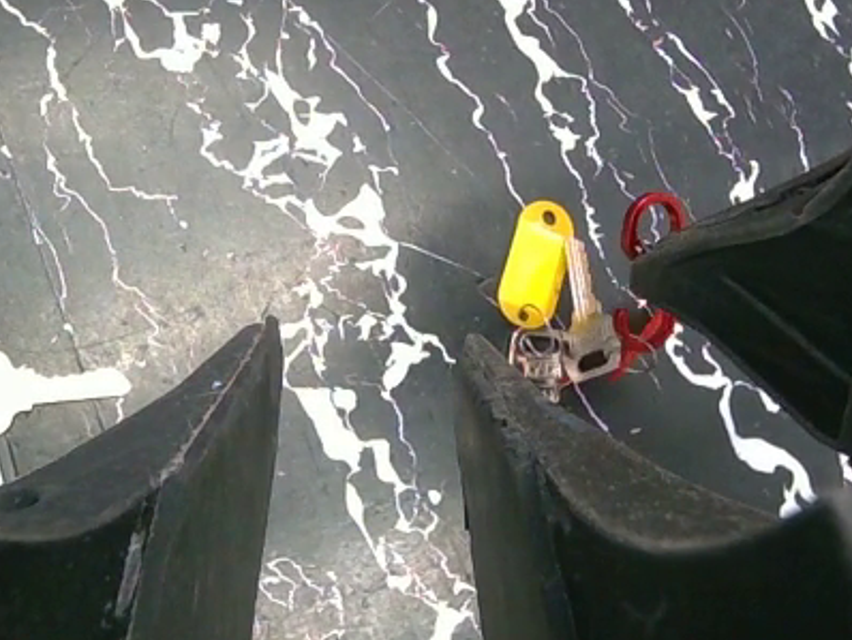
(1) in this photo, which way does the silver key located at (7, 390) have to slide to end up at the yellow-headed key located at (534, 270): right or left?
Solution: right
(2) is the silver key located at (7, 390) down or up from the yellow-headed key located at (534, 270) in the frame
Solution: down
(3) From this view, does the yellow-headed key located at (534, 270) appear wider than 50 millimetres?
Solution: no
